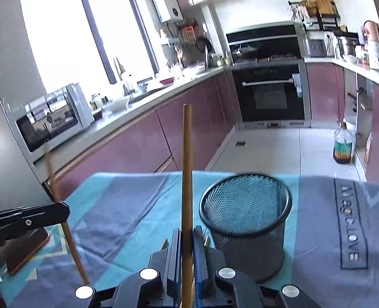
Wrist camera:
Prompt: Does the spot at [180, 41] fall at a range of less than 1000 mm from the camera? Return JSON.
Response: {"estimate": false}

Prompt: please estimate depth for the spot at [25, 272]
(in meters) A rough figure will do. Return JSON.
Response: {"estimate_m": 0.26}

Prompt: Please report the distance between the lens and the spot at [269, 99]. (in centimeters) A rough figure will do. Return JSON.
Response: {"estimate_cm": 212}

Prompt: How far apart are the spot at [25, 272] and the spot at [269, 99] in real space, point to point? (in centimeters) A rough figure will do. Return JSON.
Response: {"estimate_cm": 237}

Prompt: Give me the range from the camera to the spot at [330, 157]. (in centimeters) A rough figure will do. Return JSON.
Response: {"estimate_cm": 147}

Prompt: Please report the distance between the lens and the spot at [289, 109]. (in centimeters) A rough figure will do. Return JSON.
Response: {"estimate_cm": 206}

